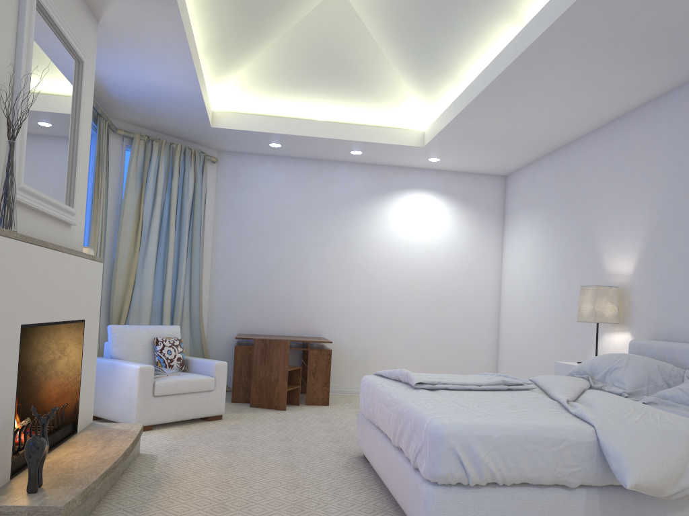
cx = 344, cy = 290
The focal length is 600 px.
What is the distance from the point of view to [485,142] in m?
5.42

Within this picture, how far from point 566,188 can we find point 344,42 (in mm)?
2323

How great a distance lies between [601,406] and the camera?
2.53m

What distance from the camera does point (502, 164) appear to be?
620 centimetres

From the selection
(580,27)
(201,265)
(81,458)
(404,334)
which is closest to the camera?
(81,458)

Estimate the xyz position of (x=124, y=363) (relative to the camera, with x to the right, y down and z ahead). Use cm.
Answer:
(-153, 51, 415)

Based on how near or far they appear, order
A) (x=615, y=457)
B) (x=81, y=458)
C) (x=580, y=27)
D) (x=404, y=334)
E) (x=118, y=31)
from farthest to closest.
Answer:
(x=404, y=334)
(x=118, y=31)
(x=580, y=27)
(x=81, y=458)
(x=615, y=457)

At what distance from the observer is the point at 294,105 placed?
554cm

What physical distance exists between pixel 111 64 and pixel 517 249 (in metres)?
4.21

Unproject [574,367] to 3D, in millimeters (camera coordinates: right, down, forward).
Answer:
(1545, 523, 3996)

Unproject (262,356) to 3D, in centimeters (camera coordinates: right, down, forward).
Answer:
(-72, 59, 527)

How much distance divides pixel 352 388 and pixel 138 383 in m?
2.80

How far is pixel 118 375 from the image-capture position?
4.17m

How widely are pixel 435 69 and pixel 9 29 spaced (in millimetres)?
3327

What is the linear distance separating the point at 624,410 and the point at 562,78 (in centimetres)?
238

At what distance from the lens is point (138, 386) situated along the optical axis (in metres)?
4.03

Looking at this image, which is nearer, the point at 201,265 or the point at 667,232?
the point at 667,232

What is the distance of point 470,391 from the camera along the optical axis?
9.99 ft

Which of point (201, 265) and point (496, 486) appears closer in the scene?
point (496, 486)

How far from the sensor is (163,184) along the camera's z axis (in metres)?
5.59

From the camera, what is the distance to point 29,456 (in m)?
2.17

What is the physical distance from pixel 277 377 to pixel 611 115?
11.2 ft

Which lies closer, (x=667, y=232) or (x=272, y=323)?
(x=667, y=232)
